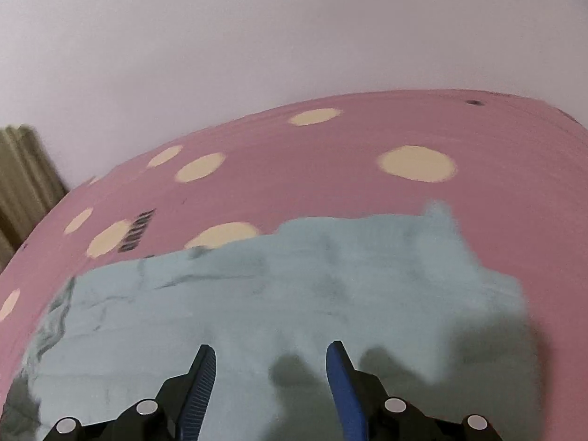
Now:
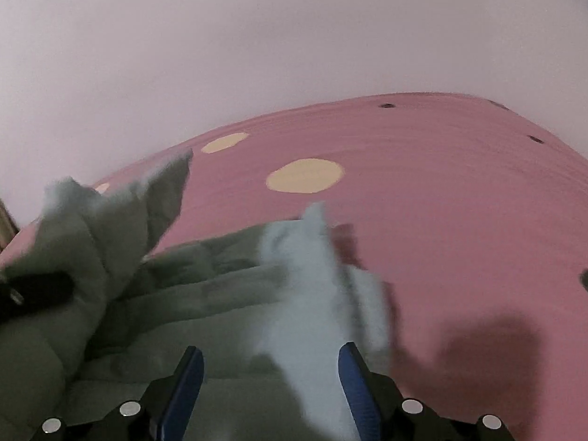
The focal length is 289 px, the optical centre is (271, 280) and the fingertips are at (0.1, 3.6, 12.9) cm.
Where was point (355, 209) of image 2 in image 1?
[476, 205]
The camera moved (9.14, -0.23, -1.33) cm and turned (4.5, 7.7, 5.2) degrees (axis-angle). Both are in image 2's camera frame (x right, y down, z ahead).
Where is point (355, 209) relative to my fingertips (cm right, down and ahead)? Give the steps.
In image 1: (476, 205)
Lens distortion: too large to triangulate
Depth by eye ≈ 29.9 cm
Right of the camera ≈ 9.2 cm
Down from the camera ≈ -7.7 cm
From the fingertips = (right, down, depth) - fingertips = (9.2, -7.7, 29.9) - (0.1, 3.6, 12.9) = (9.1, -11.3, 17.0) cm
Between the fingers? no
